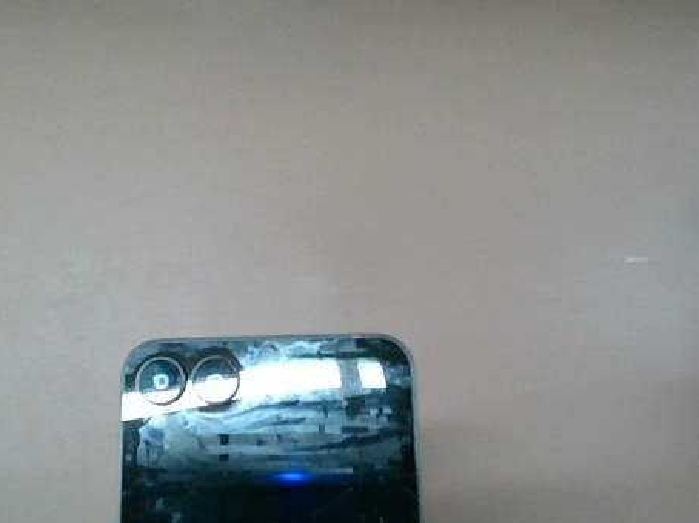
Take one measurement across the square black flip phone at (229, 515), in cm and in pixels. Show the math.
Physical size ~ 7.5 cm
Edges: (121, 518), (419, 511)
Size in pixels = sqrt((419 - 121)**2 + (518 - 511)**2) = 298 px
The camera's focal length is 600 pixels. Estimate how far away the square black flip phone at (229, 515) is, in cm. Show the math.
Depth = focal length * physical size / size in pixels = 600 * 7.5 / 298 = 15.1 cm
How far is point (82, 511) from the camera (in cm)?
32.8
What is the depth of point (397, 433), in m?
0.155
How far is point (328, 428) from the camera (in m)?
0.155
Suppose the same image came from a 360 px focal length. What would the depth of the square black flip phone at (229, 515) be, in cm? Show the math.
Depth = focal length * physical size / size in pixels = 360 * 7.5 / 298 = 9.1 cm
